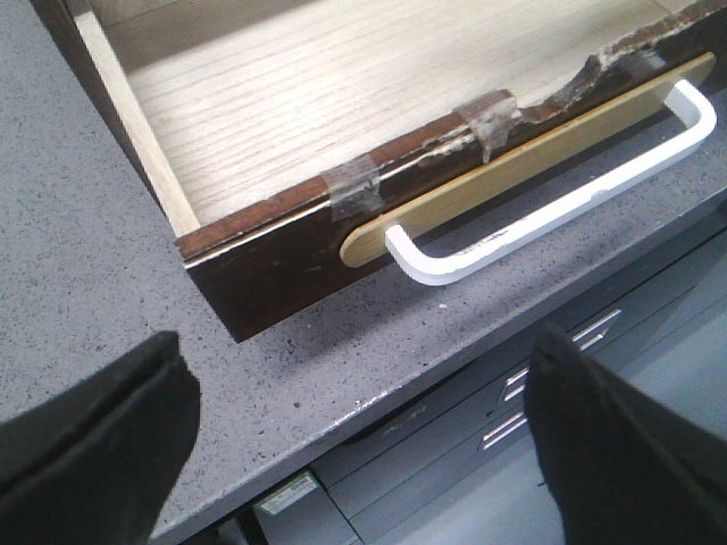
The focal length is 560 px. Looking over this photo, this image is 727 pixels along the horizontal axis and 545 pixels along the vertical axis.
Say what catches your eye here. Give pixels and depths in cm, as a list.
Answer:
- drawer (341, 102): 31.1 cm
- grey counter (91, 262): 40.9 cm

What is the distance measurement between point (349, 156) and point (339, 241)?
0.082 meters

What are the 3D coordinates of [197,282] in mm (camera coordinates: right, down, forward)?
(-58, 12, 194)

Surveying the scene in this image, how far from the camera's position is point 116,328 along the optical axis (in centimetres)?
38.0

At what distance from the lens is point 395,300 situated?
1.238 feet

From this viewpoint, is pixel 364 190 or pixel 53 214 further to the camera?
pixel 53 214

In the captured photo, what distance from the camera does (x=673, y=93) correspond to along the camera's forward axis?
0.855ft

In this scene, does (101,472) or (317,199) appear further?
(317,199)

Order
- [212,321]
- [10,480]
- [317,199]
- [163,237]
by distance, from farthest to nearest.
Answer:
[163,237] > [212,321] > [317,199] > [10,480]

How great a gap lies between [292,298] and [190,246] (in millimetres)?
66

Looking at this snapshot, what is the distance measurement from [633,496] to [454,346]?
0.284m

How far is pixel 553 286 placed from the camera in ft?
1.230

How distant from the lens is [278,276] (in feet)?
0.720

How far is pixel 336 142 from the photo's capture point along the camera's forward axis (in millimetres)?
296

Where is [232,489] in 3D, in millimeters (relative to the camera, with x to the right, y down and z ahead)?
(-77, 142, 328)

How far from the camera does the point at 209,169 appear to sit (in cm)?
29.5

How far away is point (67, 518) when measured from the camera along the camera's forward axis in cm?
7.1

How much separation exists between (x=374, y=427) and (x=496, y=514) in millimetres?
800
